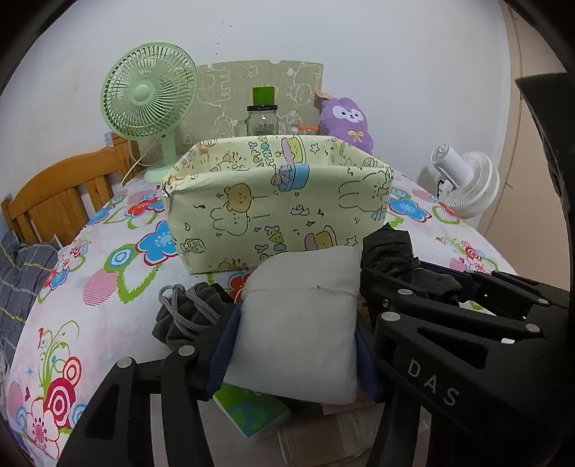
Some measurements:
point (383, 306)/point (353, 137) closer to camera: Point (383, 306).
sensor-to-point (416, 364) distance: 2.0 inches.
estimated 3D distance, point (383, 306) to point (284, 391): 2.6 inches.
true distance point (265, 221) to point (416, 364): 5.9 inches.
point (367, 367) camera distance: 2.9 inches.
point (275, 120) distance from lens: 17.9 inches.
